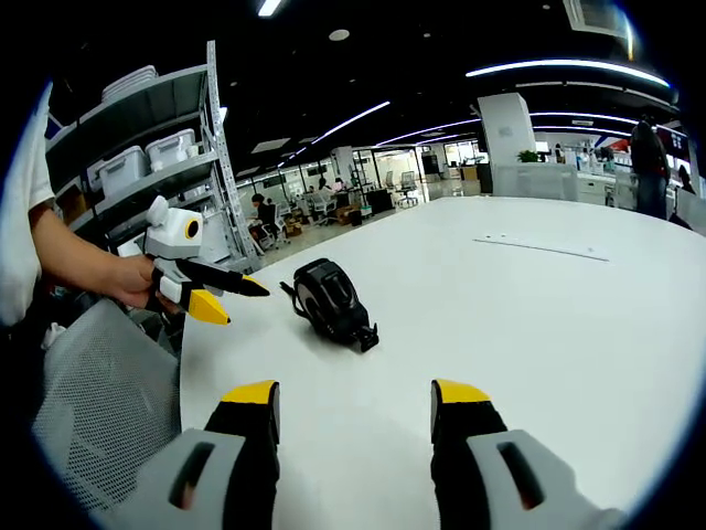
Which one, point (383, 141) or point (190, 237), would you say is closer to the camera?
point (190, 237)

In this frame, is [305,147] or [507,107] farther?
[305,147]

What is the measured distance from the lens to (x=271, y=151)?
4.824 meters

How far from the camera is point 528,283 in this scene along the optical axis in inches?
9.95

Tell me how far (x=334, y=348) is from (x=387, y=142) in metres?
5.760

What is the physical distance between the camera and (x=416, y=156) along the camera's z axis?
5.034 meters

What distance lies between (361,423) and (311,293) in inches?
5.41

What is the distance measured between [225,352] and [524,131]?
17.930 feet

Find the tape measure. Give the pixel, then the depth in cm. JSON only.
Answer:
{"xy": [333, 296], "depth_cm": 23.1}

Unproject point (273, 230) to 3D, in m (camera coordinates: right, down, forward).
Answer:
(-1.572, -0.804, 4.127)

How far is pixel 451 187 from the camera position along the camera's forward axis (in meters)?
5.018

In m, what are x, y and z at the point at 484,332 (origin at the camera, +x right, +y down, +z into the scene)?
(0.128, 0.060, 0.204)

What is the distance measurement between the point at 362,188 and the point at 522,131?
12.563 feet

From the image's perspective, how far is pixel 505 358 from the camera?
0.546 ft

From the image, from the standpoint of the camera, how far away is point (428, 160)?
4.964m

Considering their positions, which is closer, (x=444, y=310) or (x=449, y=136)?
(x=444, y=310)

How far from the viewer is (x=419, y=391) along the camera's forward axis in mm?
167

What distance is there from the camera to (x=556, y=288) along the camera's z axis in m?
0.220
